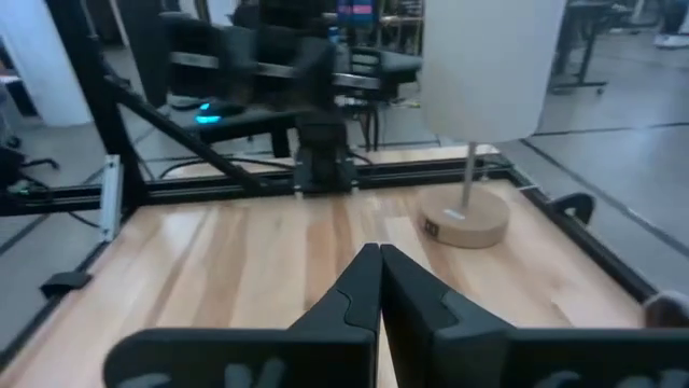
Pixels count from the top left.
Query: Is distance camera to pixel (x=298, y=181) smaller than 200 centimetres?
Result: yes
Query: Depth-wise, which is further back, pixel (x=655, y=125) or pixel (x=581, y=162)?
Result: pixel (x=655, y=125)
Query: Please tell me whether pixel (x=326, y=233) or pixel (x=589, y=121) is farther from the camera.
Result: pixel (x=589, y=121)
